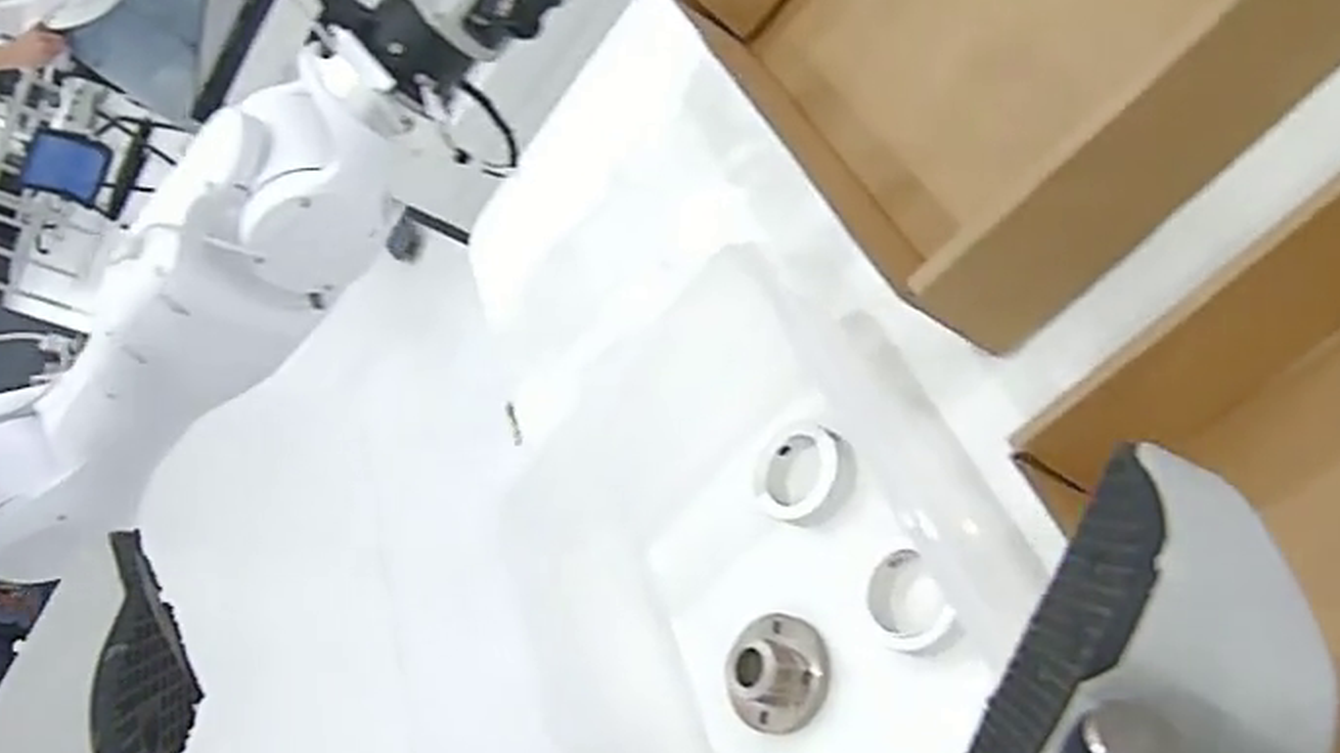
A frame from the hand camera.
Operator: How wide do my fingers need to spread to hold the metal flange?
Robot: 5.0 centimetres
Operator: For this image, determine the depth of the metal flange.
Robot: 42.6 centimetres
